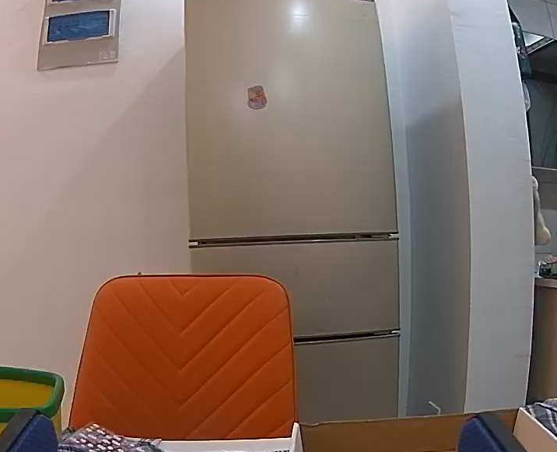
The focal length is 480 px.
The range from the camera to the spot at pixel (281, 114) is 114 cm.
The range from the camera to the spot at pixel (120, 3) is 161 cm.
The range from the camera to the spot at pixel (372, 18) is 119 cm.
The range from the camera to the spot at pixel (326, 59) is 117 cm.
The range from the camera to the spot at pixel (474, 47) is 130 cm.
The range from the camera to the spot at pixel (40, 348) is 153 cm.
